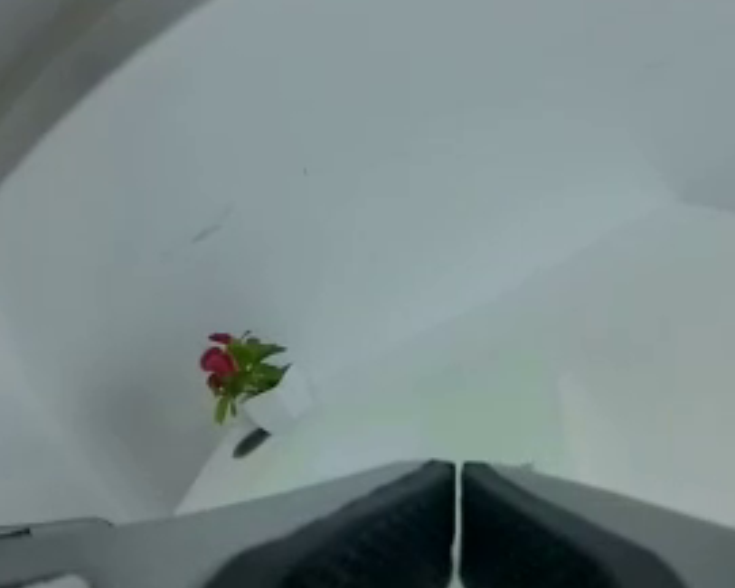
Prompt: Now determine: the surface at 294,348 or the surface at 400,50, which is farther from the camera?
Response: the surface at 294,348

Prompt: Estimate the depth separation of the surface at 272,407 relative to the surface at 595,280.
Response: 93 mm

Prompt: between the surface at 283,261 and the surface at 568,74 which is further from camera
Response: the surface at 283,261

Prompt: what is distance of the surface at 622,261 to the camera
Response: 448 mm

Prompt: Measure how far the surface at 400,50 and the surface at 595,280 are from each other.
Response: 401 mm

